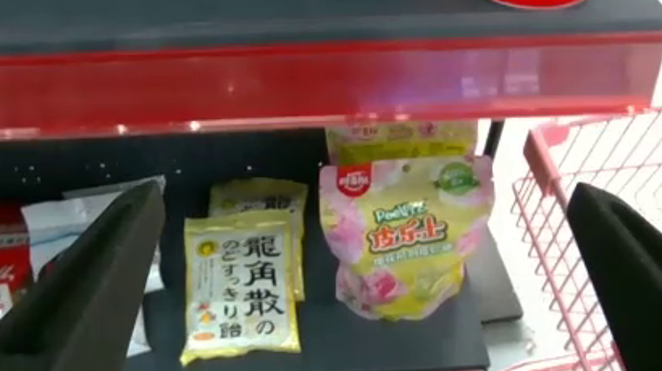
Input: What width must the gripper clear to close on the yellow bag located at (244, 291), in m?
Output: 0.12 m
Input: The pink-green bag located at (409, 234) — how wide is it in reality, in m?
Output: 0.15 m
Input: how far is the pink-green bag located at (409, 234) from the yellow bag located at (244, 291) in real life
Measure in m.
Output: 0.21 m
